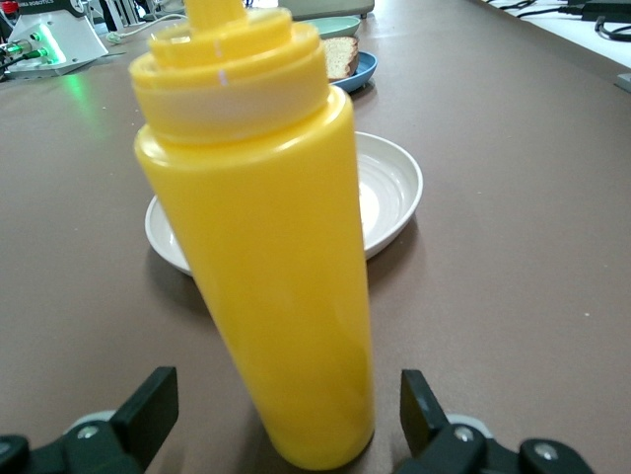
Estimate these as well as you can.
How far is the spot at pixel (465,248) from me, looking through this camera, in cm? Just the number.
24.1
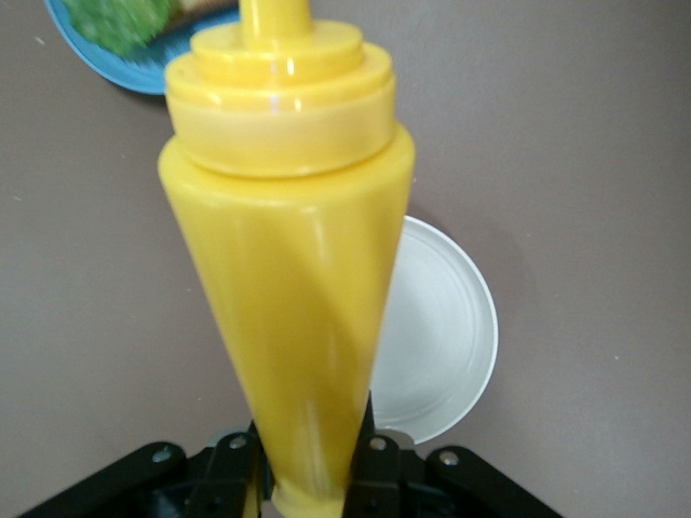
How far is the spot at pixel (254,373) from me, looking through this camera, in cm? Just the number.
9.2
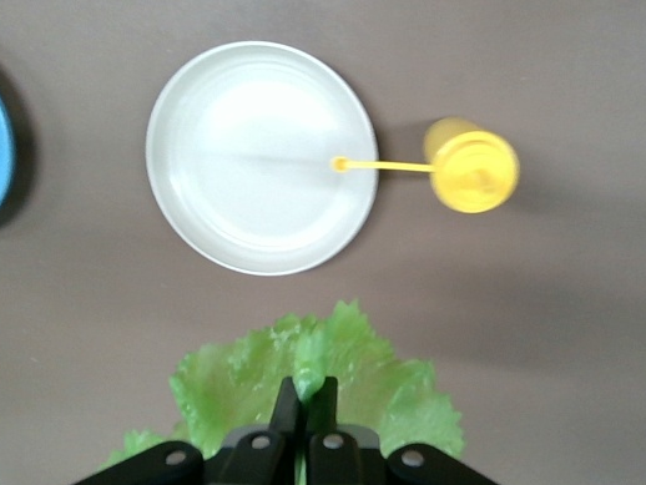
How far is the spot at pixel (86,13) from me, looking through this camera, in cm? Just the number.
42.1
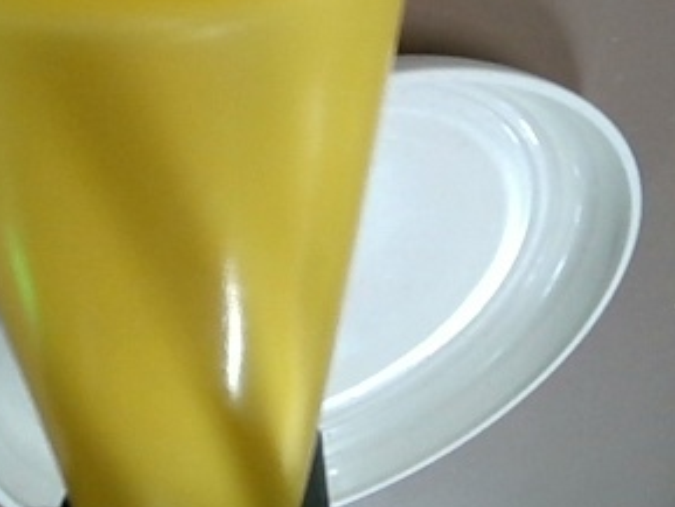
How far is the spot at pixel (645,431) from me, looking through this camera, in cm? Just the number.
49.5
